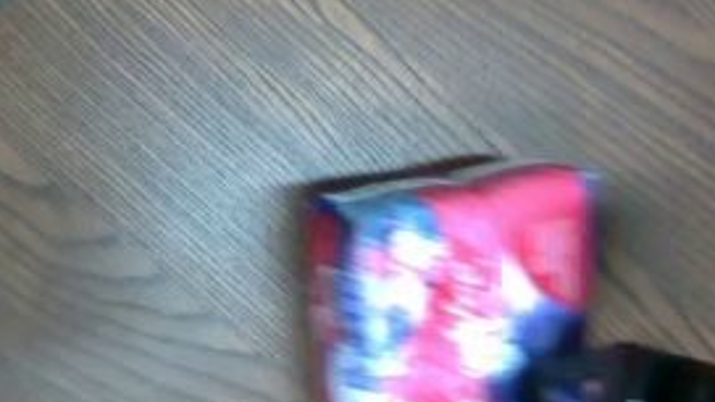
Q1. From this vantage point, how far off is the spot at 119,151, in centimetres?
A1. About 40.2cm.

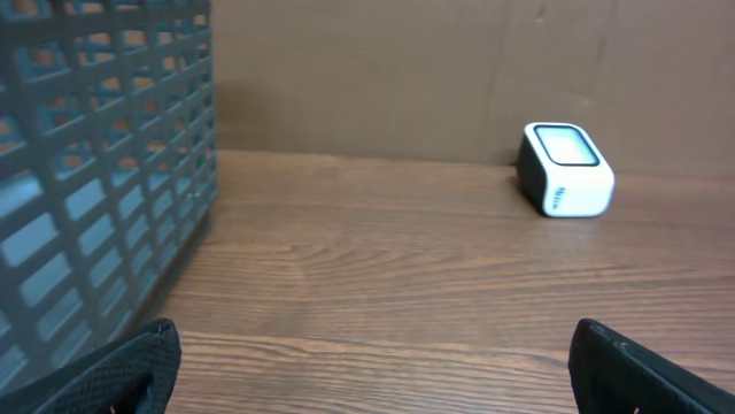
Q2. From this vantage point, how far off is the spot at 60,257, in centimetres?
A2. About 18.9cm.

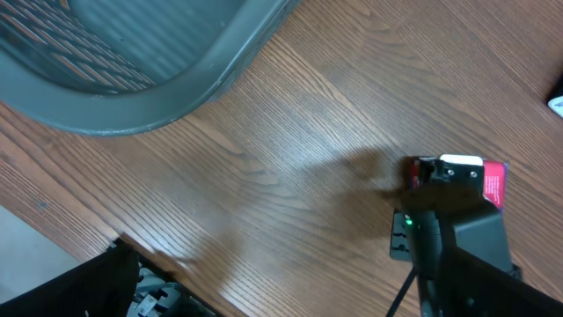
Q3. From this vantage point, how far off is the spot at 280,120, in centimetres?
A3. About 41.8cm.

